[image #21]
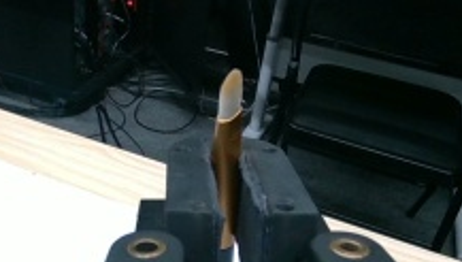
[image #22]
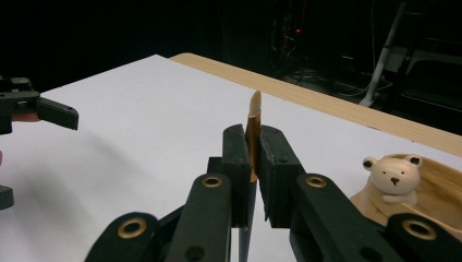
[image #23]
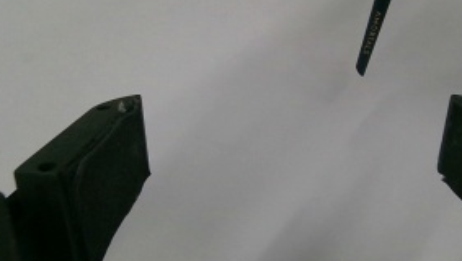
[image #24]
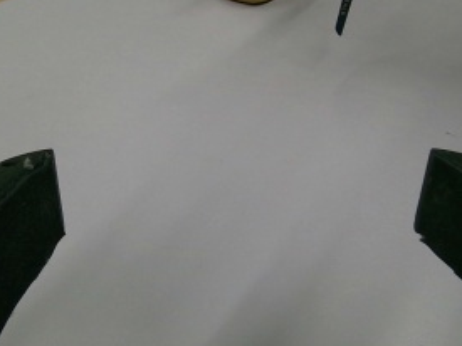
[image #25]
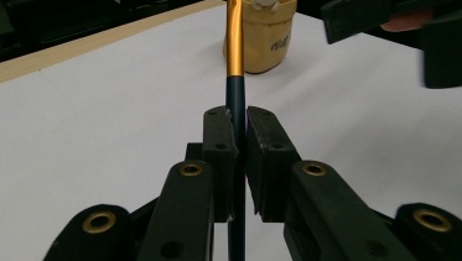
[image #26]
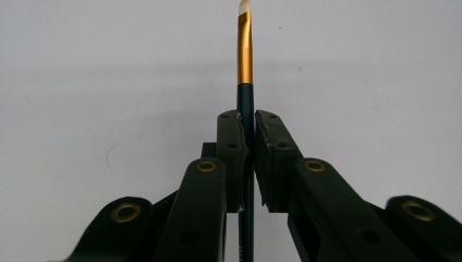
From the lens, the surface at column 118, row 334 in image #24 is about 0.15 m away.
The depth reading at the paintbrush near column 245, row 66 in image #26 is 0.10 m.
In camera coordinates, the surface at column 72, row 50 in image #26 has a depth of 0.17 m.
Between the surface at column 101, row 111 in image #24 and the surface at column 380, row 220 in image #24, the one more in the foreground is the surface at column 380, row 220 in image #24.
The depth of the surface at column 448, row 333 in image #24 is 0.16 m.
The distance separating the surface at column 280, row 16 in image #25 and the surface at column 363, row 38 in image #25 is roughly 0.19 m.
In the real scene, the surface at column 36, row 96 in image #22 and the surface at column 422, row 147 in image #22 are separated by 0.46 m, point to point.
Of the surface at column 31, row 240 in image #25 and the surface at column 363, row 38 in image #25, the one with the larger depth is the surface at column 363, row 38 in image #25.
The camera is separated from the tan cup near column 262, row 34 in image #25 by 0.29 m.
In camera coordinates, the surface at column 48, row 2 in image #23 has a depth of 0.26 m.
